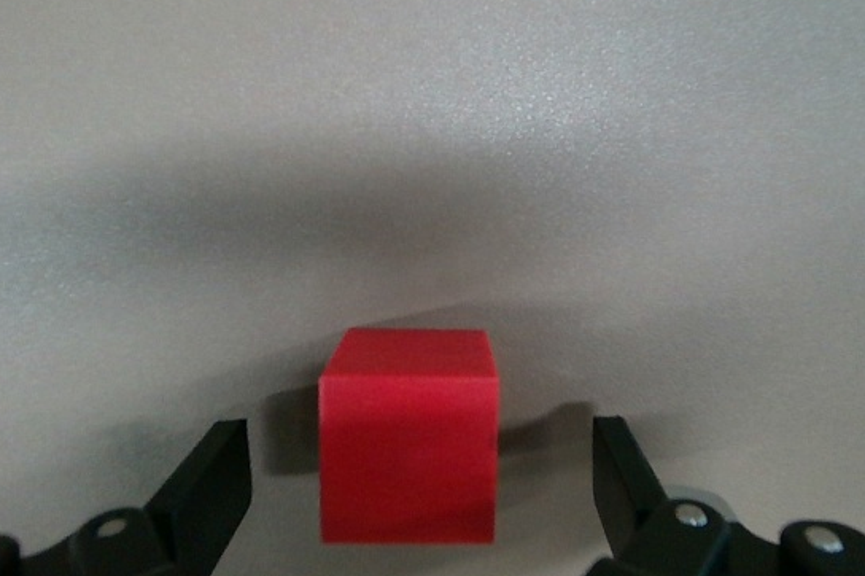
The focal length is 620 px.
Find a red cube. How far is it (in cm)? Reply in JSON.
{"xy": [411, 396], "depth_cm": 12.5}
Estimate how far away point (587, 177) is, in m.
0.15
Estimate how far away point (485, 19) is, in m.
0.15
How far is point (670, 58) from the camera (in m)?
0.15
